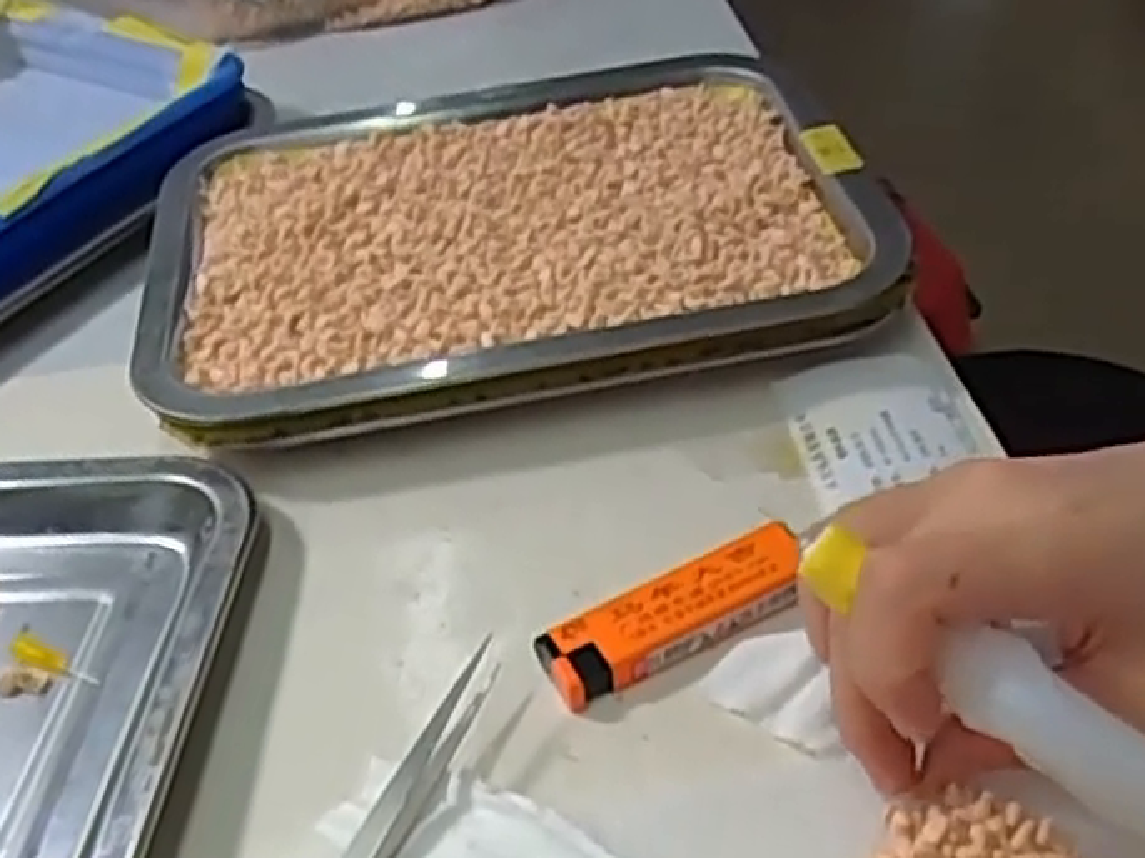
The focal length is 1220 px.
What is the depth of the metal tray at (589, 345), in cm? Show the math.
Edges: (136, 341), (895, 202)
Real size: about 29.4 cm
Size in pixels = sqrt((895 - 136)^2 + (341 - 202)^2) = 772 px
Depth = focal length * real size / size in pixels = 1220 * 29.4 / 772 = 46.5 cm
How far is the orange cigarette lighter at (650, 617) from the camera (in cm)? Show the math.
Edges: (547, 678), (800, 552)
Real size: about 7.8 cm
Size in pixels = sqrt((800 - 547)^2 + (678 - 552)^2) = 283 px
Depth = focal length * real size / size in pixels = 1220 * 7.8 / 283 = 33.6 cm
